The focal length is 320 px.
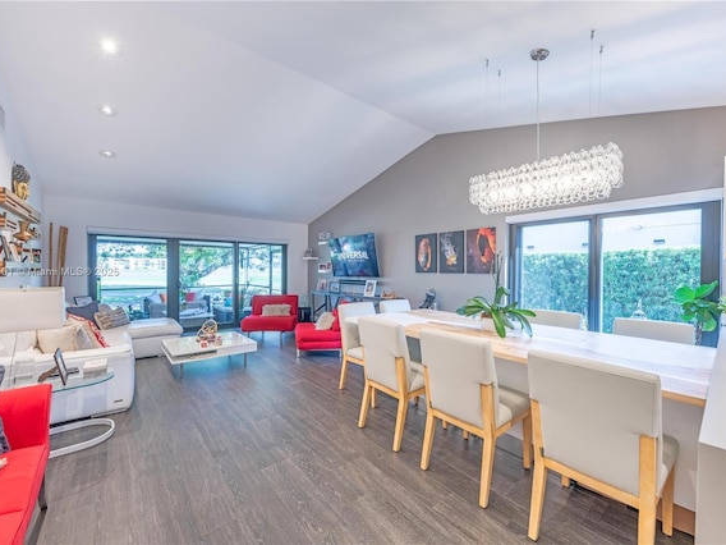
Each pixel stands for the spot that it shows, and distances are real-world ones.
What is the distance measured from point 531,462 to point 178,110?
469cm

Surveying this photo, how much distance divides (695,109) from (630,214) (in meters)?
0.99

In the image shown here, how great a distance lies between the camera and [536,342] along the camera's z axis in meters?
2.23

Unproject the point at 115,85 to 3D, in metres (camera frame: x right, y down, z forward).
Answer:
(-2.42, -1.83, 3.16)

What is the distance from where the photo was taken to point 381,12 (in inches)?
86.9

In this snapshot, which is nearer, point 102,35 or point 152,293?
point 102,35

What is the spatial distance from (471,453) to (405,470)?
0.54m

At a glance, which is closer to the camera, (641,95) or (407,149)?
(641,95)

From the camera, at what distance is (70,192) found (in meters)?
5.08

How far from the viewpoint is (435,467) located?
218 centimetres

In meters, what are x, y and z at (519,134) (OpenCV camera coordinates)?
(1.97, -1.73, 4.04)

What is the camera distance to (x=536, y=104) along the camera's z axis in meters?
3.34

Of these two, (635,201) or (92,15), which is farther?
(635,201)

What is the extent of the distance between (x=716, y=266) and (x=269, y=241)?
22.9 ft

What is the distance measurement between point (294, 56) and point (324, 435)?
333cm

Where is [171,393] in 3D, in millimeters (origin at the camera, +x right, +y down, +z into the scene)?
(-2013, 1272, 3407)

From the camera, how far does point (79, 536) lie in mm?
1612

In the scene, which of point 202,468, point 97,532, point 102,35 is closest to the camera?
point 97,532

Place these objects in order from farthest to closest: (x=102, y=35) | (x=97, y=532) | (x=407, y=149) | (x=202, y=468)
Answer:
(x=407, y=149)
(x=102, y=35)
(x=202, y=468)
(x=97, y=532)

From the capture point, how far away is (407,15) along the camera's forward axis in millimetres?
2207

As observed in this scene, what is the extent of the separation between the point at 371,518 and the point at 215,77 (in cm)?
389

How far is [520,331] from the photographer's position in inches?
101

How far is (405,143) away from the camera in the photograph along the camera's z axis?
5.22m
